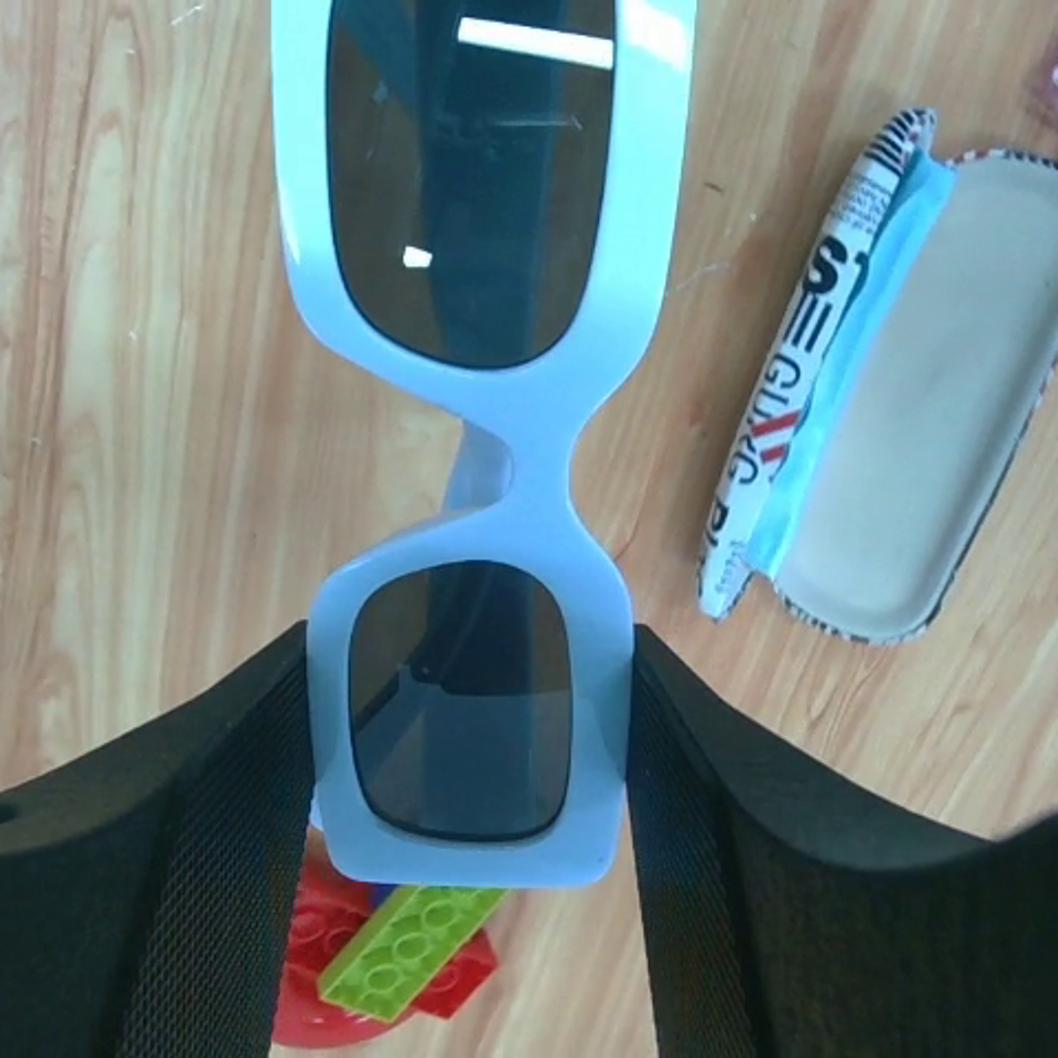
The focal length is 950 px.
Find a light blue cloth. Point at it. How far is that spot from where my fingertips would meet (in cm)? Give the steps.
Where the fingertips would meet: at (471, 648), depth ≈ 14.9 cm
Light blue cloth: at (924, 192), depth ≈ 27.4 cm
Forward = object depth - fingertip depth = 27.4 - 14.9 = 12.5 cm
Right of the fingertips ≈ 12.6 cm
Down from the fingertips ≈ -11.6 cm
Total distance = sqrt(forward^2 + right^2 + down^2) = sqrt(12.5^2 + 12.6^2 + (-11.6)^2) = 21.2 cm
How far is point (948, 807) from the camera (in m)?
0.448
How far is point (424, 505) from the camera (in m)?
0.298
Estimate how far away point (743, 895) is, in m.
0.066
